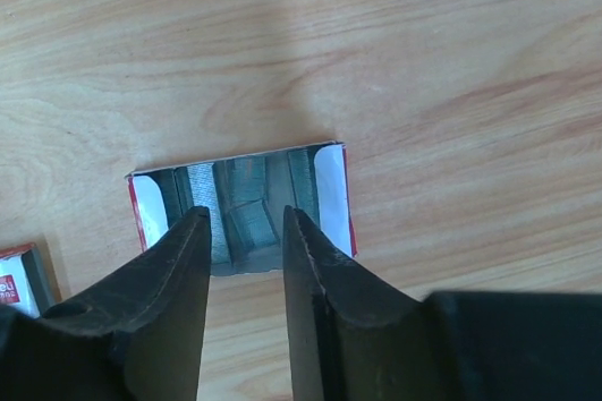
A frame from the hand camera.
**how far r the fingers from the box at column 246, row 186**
1.5 centimetres

